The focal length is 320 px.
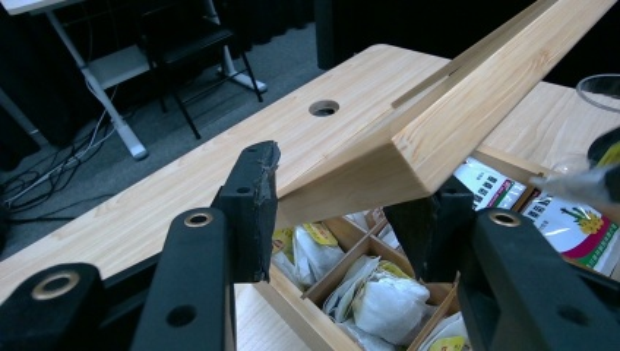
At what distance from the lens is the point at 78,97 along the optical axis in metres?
1.80

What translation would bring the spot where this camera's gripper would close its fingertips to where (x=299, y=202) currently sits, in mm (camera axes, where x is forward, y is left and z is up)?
(4, 14, -8)

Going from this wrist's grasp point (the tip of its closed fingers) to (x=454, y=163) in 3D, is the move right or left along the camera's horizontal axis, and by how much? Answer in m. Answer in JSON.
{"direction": "right", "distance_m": 0.021}

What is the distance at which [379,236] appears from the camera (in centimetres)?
24.3

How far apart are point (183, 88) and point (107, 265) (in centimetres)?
200.9

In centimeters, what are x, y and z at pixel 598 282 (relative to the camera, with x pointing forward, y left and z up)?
(6.5, -5.9, -2.2)

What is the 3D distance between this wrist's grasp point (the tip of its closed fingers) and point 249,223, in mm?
41

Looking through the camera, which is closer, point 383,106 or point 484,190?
point 484,190

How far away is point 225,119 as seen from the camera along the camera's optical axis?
5.833ft

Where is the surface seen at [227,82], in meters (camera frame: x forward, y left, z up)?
(2.103, 0.549, 0.619)

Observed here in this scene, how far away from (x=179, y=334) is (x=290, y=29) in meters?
2.88

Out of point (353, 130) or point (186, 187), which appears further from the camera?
point (353, 130)

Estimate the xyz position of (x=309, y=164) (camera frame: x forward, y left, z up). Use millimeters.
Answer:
(422, 1, 15)

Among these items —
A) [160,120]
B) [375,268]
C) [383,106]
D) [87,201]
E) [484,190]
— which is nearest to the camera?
[375,268]

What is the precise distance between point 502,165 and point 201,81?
7.223 feet

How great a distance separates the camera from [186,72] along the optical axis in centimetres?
218.3

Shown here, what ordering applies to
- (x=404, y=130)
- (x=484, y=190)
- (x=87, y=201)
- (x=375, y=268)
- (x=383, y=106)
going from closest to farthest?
(x=404, y=130) → (x=375, y=268) → (x=484, y=190) → (x=383, y=106) → (x=87, y=201)

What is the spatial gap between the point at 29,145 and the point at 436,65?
6.943 ft

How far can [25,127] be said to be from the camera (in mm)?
1732

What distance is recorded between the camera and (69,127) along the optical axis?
1777 mm

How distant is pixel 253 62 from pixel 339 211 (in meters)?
2.37

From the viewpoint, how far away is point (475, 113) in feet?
0.23

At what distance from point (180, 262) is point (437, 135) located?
0.06 m

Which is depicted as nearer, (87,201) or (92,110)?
(87,201)

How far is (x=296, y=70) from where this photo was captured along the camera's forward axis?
6.873 feet

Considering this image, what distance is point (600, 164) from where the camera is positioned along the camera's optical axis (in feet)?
0.44

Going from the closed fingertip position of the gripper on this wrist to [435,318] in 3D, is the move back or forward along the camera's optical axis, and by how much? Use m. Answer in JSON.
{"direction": "forward", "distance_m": 0.084}
